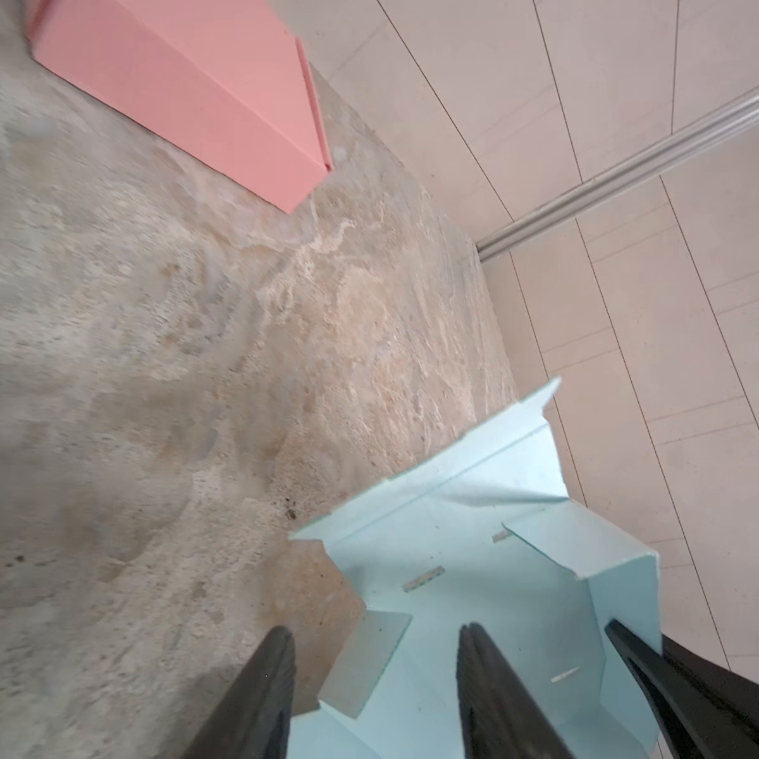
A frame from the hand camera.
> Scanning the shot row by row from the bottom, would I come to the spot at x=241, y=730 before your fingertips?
Yes.
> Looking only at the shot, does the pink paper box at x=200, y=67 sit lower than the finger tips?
No.
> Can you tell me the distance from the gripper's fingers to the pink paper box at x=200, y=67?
236 mm.
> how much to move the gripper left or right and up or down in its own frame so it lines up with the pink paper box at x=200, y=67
Left 78 mm, up 130 mm.
